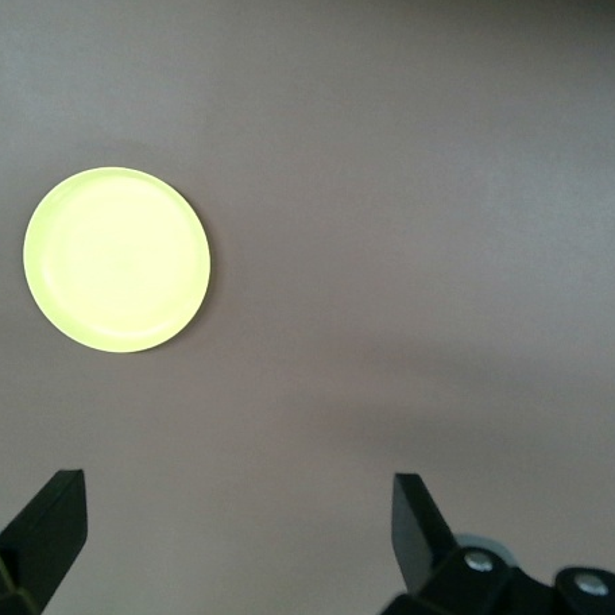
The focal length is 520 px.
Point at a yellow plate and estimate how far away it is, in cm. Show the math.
Position in the image: (116, 243)
Edge pixels: (23, 259), (209, 259)
Size in pixels = 209 - 23 = 186 px
True size ~ 18.5 cm
Depth = focal length * true size / size in pixels = 520 * 18.5 / 186 = 51.7 cm
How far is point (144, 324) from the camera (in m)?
0.53
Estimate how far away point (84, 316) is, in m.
0.53
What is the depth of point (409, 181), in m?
0.52
